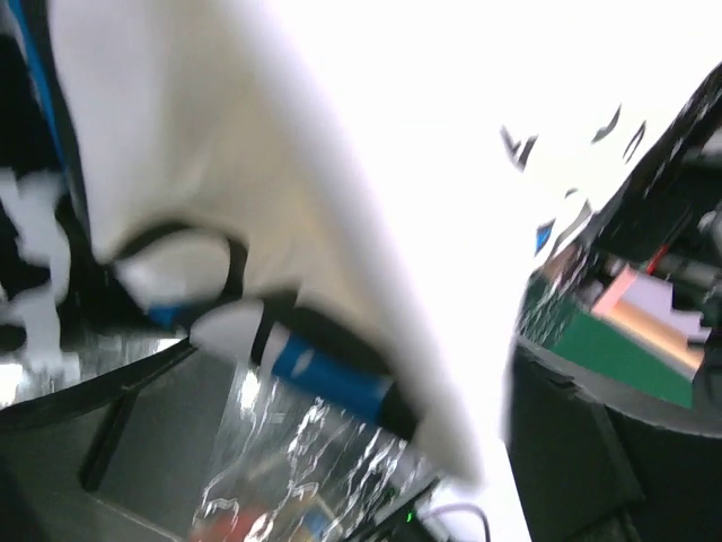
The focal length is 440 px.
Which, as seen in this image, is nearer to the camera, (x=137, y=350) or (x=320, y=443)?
(x=137, y=350)

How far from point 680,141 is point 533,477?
0.476m

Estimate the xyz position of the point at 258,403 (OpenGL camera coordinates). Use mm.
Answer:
(-46, -57, -196)

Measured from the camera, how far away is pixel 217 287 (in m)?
0.106

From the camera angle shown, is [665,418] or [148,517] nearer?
[665,418]

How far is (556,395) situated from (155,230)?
0.095 m

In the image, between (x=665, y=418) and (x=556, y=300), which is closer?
(x=665, y=418)

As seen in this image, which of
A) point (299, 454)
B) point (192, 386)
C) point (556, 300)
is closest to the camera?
point (192, 386)

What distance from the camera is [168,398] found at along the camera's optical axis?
10.3cm

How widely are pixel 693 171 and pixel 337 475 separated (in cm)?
33.9

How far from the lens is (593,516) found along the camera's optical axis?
3.26 inches

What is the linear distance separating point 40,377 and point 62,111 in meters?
0.076

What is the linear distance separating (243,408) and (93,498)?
0.383ft

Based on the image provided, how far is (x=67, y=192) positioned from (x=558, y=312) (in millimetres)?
568

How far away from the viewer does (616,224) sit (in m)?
0.300

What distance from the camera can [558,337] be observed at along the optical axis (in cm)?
68.7

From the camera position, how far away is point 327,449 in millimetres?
292

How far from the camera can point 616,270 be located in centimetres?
56.6

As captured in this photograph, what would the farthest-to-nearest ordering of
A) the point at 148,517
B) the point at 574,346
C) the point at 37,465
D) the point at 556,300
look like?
the point at 574,346
the point at 556,300
the point at 148,517
the point at 37,465

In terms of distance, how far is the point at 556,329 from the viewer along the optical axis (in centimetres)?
62.6

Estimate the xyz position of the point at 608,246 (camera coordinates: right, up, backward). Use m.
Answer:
(0.167, 0.019, -0.296)

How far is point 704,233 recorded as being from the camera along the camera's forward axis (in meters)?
0.272

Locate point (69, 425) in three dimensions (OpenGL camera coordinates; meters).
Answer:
(-0.046, -0.023, -0.068)
